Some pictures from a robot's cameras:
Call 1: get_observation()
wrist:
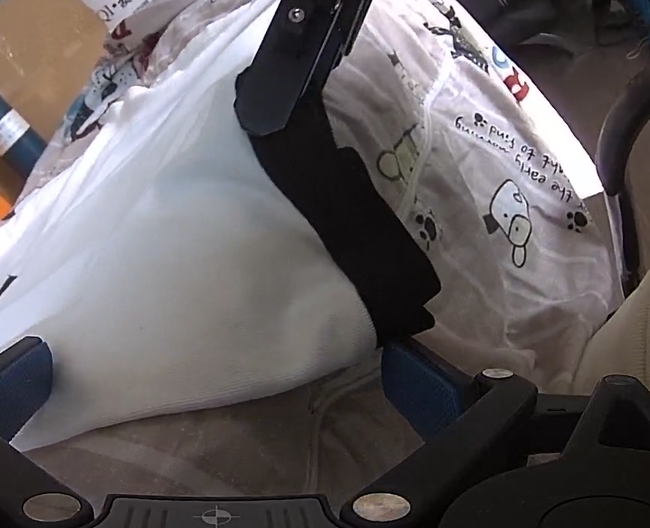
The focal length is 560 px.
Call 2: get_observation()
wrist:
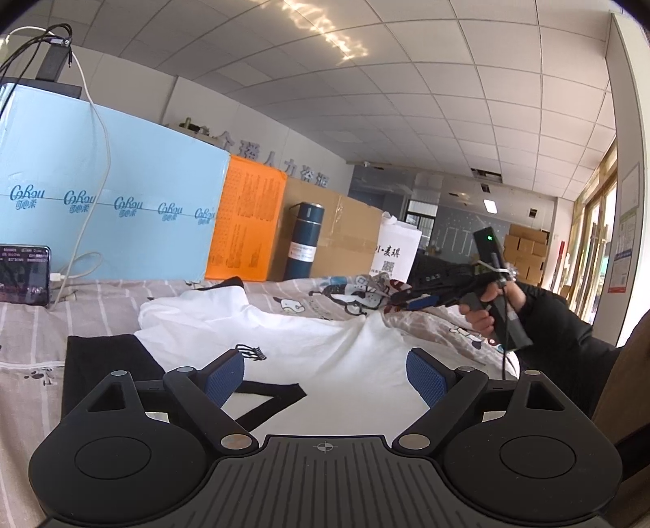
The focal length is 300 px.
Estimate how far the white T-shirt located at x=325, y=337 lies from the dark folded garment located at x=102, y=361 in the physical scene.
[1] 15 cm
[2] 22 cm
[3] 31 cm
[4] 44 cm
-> 3
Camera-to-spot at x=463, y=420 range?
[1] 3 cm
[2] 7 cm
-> 2
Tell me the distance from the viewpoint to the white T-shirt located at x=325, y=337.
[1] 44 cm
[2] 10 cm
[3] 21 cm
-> 1
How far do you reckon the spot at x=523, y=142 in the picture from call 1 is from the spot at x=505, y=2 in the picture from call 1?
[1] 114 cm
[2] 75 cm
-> 1
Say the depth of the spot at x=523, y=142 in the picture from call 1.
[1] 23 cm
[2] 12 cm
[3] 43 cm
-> 3
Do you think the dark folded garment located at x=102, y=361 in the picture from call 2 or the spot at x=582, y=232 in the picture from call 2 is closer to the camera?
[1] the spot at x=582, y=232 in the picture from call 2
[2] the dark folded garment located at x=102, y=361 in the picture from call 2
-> 2
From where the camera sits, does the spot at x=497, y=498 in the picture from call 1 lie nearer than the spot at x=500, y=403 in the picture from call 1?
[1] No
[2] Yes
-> 2
